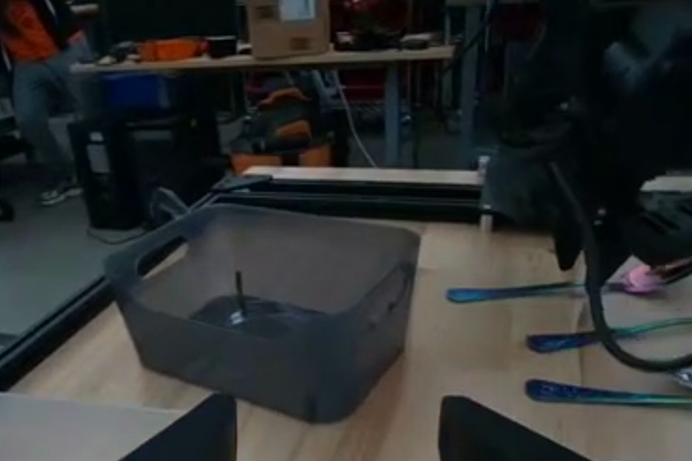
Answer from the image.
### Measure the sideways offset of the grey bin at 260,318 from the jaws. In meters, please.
0.039 meters to the left

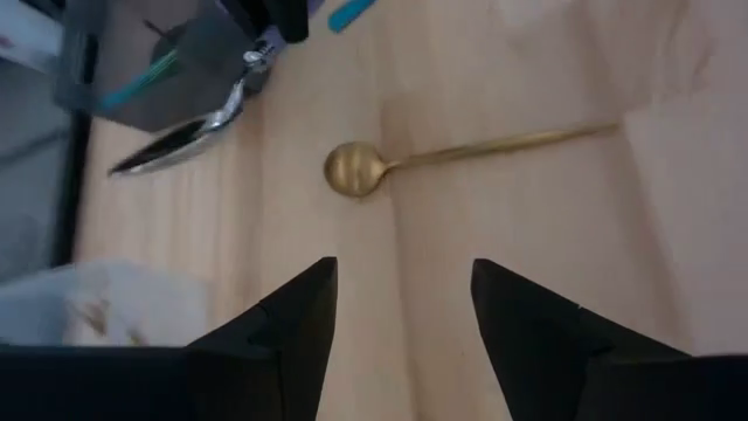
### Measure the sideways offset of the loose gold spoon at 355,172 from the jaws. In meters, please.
0.025 meters to the left

